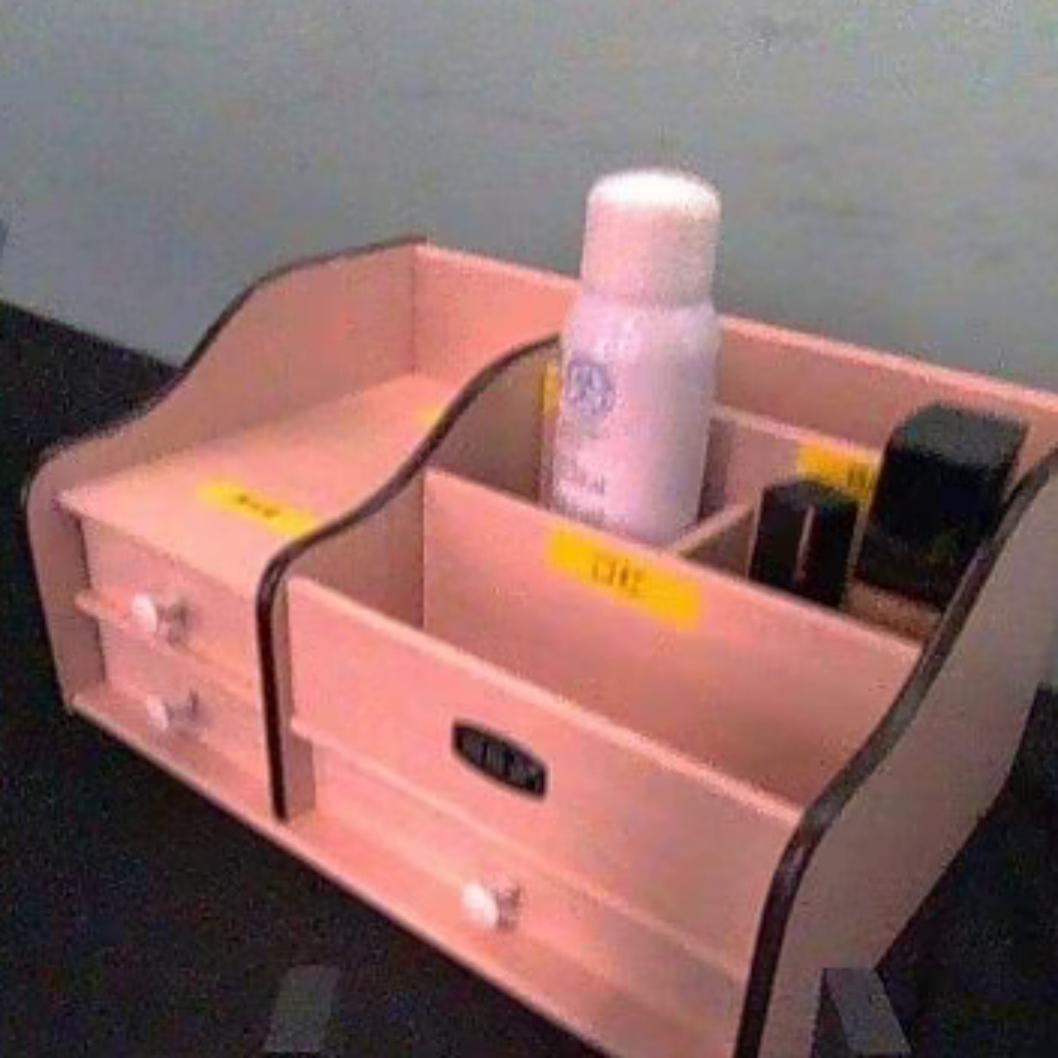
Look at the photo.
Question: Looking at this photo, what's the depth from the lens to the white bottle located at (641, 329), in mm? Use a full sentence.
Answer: The camera sees the white bottle located at (641, 329) at a depth of 312 millimetres.

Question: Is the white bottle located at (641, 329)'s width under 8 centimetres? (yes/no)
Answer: yes

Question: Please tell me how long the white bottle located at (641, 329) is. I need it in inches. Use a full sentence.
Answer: In the real world, the longest dimension of the white bottle located at (641, 329) is about 3.8 inches.

